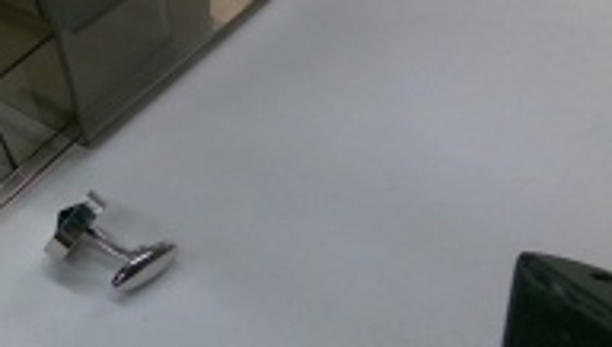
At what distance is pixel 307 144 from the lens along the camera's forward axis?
0.18 meters

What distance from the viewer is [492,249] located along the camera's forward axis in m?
0.16

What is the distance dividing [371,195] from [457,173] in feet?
0.07

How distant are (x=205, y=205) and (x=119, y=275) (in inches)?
1.20

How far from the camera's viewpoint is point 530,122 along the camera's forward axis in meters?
0.19

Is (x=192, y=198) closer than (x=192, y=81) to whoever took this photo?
Yes

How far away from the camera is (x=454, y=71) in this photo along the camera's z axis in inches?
8.05

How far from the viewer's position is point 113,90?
17.9cm

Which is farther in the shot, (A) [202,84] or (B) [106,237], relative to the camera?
(A) [202,84]

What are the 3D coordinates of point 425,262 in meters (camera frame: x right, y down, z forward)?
(0.025, 0.020, 0.159)

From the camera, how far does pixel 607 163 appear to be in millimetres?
181

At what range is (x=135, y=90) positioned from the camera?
18.7 centimetres

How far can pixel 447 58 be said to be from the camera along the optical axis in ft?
0.68

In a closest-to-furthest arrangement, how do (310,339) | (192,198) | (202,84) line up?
(310,339) → (192,198) → (202,84)

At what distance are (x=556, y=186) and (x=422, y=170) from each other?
1.17 inches

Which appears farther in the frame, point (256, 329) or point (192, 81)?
point (192, 81)

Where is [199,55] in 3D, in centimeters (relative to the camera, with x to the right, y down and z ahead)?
(-3.2, -3.5, 20.7)

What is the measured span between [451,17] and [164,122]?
0.09m

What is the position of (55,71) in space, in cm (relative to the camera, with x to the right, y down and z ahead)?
(-6.2, -2.6, 16.8)

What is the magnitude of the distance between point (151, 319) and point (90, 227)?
1.04 inches

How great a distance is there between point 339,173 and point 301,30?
6.0cm

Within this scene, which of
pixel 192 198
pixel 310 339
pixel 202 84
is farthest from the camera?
pixel 202 84

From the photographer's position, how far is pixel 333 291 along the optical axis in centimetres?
15.3
